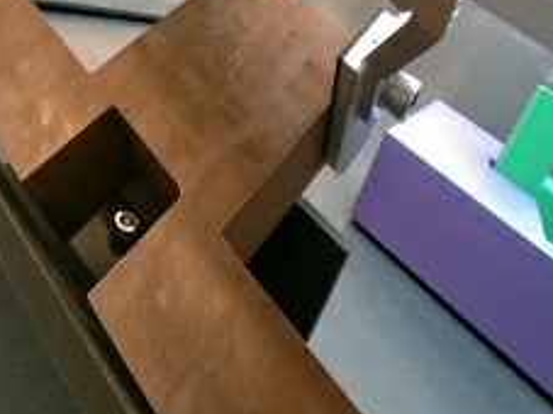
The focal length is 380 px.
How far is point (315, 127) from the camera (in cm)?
11.0
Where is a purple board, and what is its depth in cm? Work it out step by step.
Position in the image: (432, 196)
Edges: (451, 306), (537, 209)
Apparent span = sqrt((537 - 451)^2 + (306 - 209)^2) = 130 px
True span: about 8.3 cm
Depth = focal length * true span / apparent span = 380 * 8.3 / 130 = 24.3 cm
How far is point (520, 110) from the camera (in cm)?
45.5
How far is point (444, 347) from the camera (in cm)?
20.4
